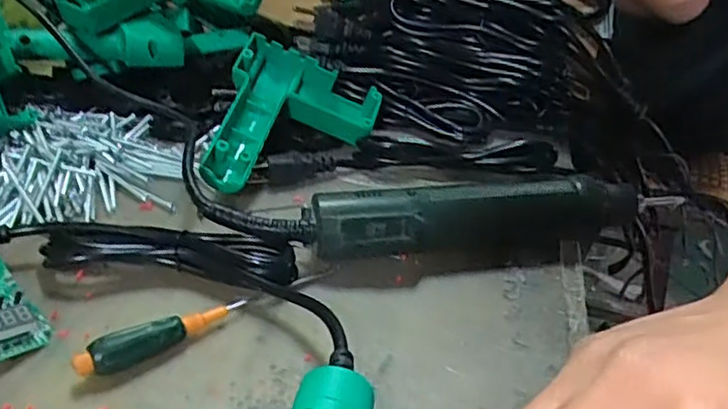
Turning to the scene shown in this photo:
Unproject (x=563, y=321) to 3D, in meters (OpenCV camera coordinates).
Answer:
(0.111, 0.065, 0.358)

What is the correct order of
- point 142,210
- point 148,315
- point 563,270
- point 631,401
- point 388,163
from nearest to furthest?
point 631,401 < point 148,315 < point 563,270 < point 142,210 < point 388,163

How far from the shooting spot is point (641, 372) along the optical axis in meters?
0.155

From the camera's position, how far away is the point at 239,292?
0.371 m

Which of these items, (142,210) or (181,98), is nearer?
(142,210)

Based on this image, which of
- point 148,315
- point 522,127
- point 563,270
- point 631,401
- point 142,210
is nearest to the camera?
point 631,401

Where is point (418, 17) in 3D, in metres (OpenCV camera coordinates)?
(0.049, -0.169, 0.580)

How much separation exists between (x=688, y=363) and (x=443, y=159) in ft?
1.156

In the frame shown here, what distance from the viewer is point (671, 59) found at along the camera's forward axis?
96.7cm

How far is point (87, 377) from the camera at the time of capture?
311 millimetres

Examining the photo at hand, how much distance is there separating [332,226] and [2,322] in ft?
0.582

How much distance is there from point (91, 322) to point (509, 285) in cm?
23.8

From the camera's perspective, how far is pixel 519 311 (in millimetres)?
364

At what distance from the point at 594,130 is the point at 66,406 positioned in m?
0.473

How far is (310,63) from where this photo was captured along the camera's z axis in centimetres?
54.3

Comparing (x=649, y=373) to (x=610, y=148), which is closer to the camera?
(x=649, y=373)

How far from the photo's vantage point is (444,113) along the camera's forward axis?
0.569m

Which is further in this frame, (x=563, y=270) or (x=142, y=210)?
(x=142, y=210)

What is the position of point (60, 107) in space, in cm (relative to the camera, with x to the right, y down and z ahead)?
(-23.8, -7.6, 50.5)

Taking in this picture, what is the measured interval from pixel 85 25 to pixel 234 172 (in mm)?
216

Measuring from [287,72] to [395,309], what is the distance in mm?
265

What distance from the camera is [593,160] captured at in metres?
0.584

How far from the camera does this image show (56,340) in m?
0.336
